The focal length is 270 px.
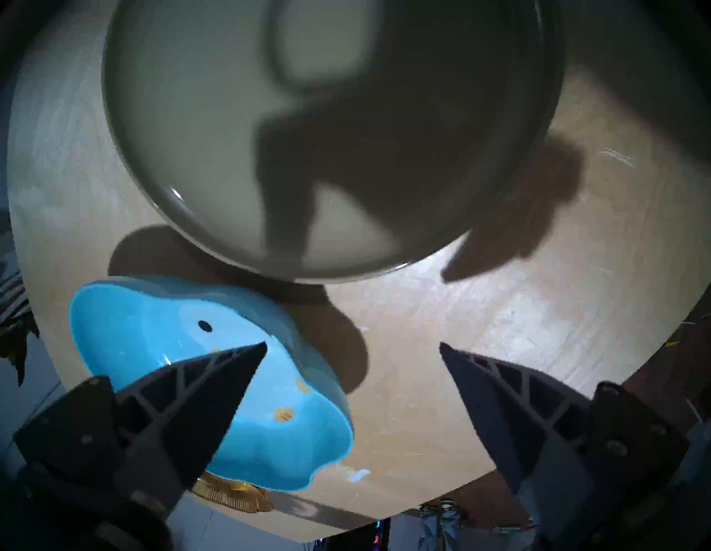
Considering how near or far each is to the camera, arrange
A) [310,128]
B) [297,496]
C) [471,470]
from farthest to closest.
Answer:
[297,496]
[471,470]
[310,128]

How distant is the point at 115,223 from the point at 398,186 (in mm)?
197

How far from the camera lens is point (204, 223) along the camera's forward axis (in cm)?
13.5

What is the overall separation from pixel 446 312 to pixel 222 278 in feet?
0.476

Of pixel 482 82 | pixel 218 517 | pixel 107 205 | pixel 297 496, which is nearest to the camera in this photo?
pixel 482 82

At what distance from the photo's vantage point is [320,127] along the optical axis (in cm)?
11.7

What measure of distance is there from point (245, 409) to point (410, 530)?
114.67 inches

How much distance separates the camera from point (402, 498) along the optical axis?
303mm

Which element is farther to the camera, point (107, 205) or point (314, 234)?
point (107, 205)

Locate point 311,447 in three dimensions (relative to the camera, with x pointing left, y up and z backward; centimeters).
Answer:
(3.3, -14.0, -20.9)

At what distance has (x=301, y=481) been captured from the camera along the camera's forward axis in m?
0.214

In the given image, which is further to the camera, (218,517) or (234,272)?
(218,517)

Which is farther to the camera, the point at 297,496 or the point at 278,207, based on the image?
the point at 297,496

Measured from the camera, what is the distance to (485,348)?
0.168 m

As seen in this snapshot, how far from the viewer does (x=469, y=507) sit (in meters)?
1.918

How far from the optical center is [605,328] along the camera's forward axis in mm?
146

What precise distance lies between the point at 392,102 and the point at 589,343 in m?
0.186

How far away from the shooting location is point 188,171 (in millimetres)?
129

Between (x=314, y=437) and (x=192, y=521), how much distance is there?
2361 millimetres

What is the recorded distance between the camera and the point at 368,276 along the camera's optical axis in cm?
12.6

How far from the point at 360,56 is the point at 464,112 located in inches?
1.93

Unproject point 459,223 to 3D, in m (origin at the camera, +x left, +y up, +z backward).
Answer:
(-0.044, 0.021, -0.109)

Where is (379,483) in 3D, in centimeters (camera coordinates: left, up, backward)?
(-3.2, -24.0, -28.8)
